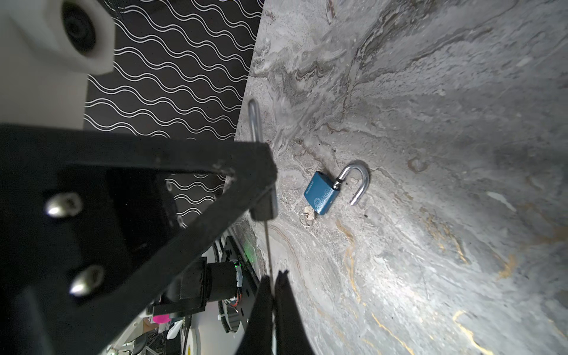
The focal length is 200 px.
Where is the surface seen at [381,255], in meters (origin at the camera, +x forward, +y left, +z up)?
(0.176, -0.095, -0.069)

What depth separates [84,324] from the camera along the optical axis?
0.052 m

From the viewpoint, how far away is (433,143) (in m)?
0.153

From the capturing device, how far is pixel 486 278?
0.121m

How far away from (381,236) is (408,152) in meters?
0.072

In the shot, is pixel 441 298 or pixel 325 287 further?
pixel 325 287

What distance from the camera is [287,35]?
37.2 centimetres

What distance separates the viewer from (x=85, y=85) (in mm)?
104

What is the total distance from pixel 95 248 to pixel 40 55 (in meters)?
0.082

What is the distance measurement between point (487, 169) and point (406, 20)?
14.2 cm

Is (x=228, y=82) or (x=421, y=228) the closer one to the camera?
(x=421, y=228)

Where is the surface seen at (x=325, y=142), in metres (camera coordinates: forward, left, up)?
(0.253, -0.065, 0.036)

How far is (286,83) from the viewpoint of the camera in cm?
35.4

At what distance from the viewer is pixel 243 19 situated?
553 millimetres

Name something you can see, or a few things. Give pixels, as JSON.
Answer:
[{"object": "key", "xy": [309, 211]}]

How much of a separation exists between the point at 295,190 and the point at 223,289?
223mm

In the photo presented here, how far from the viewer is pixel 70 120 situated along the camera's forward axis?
100mm

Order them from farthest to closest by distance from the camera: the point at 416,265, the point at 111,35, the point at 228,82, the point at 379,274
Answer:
the point at 228,82, the point at 379,274, the point at 416,265, the point at 111,35
